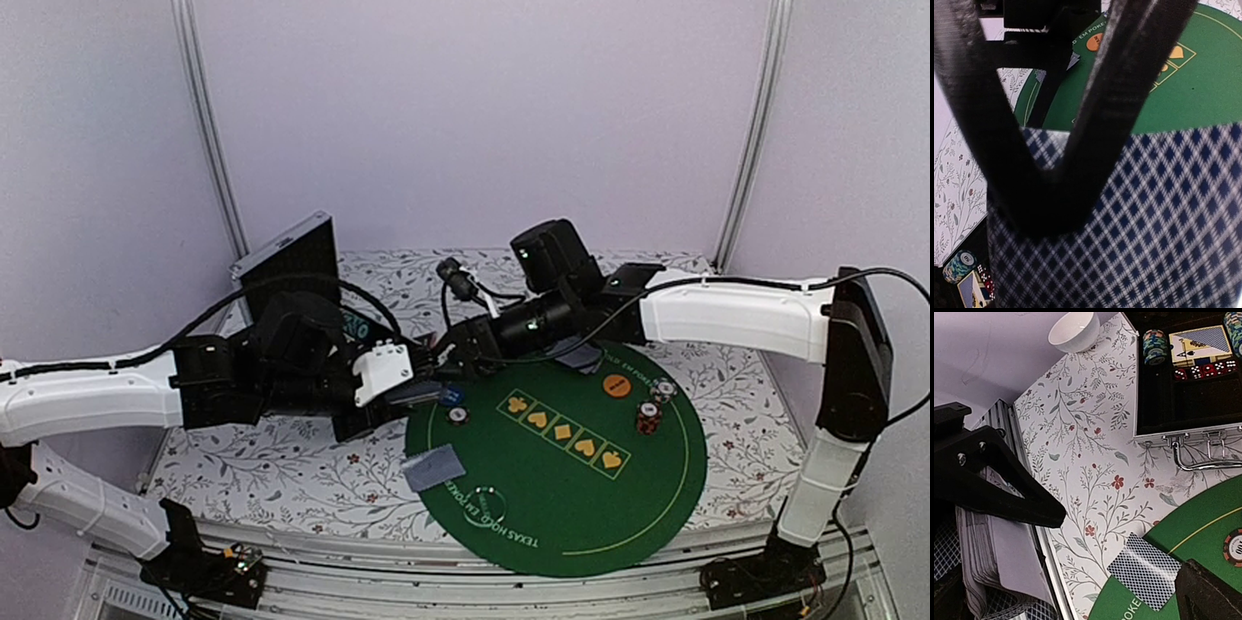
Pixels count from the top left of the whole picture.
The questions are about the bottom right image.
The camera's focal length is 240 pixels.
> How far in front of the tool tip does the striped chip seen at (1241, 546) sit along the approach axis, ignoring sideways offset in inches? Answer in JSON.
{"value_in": 3.0}
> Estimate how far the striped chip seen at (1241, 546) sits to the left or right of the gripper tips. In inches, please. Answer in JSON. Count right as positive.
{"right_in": 6.8}
